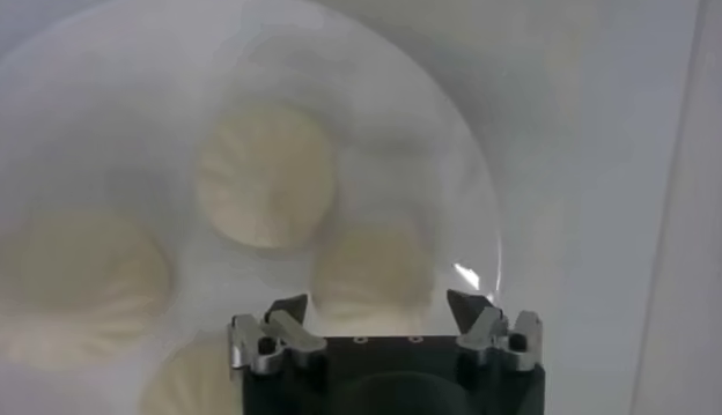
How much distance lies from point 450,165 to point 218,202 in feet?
0.469

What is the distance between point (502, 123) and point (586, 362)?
213 millimetres

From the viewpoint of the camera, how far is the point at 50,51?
17.1 cm

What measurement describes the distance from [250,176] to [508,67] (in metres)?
0.195

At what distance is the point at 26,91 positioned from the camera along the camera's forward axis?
173 millimetres

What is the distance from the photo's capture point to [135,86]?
192 mm

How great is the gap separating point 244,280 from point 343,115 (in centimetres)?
11.5

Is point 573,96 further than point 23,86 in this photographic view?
Yes

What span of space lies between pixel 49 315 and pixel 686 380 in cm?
46.5

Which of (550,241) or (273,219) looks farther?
(550,241)

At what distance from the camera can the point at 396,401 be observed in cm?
12.6

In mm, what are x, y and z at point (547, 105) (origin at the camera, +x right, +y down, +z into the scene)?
(139, -76, 284)

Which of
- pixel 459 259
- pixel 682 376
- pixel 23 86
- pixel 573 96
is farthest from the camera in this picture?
pixel 682 376

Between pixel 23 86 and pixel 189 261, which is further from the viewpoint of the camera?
pixel 189 261

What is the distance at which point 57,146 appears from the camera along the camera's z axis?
0.185m

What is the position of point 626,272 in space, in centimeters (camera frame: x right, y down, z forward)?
(22.5, 5.5, 31.9)

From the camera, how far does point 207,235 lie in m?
0.217

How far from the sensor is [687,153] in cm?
32.3

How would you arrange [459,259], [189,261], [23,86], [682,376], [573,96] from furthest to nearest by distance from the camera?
[682,376] > [573,96] > [459,259] > [189,261] > [23,86]

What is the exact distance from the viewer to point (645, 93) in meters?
0.310

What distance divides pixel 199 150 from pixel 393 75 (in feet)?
0.391

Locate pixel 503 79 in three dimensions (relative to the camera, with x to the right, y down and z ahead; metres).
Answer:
(0.102, -0.091, 0.272)

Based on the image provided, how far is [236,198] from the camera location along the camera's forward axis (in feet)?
0.721
